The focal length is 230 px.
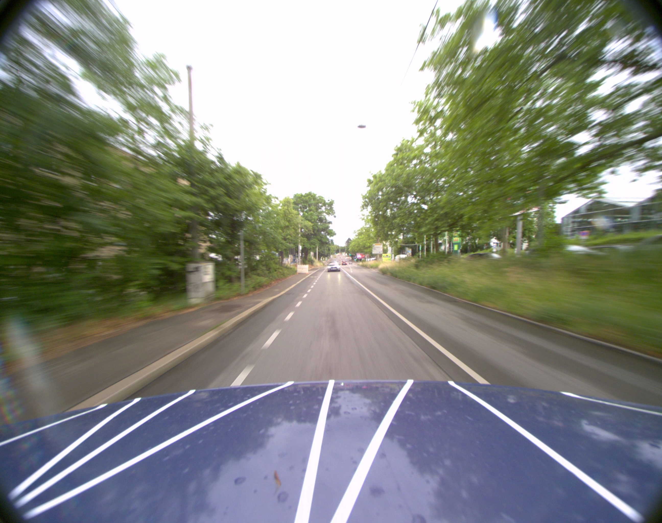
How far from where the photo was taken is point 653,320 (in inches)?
164

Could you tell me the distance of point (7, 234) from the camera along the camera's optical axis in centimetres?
436

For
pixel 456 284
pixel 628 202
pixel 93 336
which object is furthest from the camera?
pixel 628 202

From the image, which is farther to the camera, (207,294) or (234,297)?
(234,297)

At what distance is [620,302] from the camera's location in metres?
5.35

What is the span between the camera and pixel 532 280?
8.78 meters

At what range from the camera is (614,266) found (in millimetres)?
6544

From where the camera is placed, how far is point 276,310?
8.38 metres

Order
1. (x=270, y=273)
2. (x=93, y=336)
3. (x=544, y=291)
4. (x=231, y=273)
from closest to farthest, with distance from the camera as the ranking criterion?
(x=93, y=336), (x=544, y=291), (x=231, y=273), (x=270, y=273)

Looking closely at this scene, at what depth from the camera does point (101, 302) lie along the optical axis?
21.4 feet

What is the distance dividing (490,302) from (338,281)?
12.0 metres

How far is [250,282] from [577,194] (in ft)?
70.7

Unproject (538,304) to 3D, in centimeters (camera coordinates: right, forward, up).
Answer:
(596, 673, -116)

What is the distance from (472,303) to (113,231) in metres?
11.1

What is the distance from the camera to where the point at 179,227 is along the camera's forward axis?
733 cm

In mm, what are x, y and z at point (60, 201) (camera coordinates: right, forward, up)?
(-5239, 4482, 1211)

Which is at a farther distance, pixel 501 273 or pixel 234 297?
pixel 501 273

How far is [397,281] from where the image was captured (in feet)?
59.8

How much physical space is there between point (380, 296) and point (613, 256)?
794cm

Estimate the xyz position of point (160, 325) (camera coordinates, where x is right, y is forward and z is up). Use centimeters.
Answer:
(-433, 586, -155)

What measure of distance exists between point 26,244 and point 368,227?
48.0 m

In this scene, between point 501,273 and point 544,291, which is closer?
point 544,291

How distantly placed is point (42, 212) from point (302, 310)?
6.72 meters
